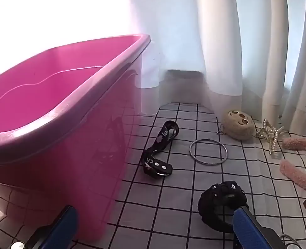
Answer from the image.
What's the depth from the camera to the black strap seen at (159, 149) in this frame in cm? about 34.7 centimeters
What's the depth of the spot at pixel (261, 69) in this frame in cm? about 36.3 centimeters
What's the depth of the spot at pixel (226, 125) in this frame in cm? about 37.0 centimeters
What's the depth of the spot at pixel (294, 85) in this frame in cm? about 34.8 centimeters
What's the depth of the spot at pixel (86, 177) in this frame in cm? about 15.2 centimeters
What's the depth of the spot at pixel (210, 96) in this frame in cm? about 43.0 centimeters
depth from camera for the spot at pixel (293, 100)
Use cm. about 36.0 centimeters
